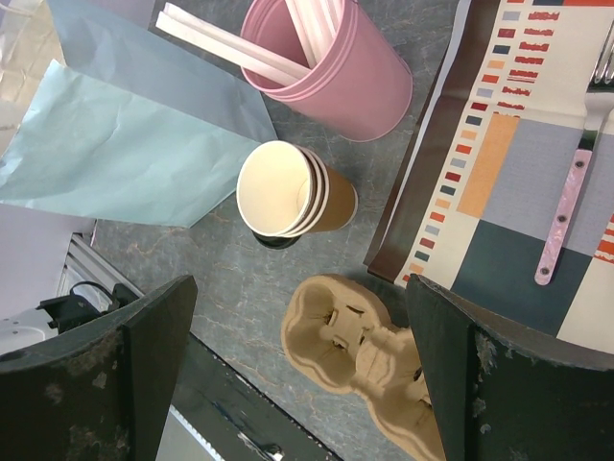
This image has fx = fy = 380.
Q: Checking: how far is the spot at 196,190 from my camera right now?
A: 489 mm
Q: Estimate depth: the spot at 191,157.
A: 427 mm
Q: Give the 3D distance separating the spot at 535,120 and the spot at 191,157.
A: 349 mm
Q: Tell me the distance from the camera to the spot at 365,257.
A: 418 mm
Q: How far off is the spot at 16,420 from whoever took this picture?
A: 58 mm
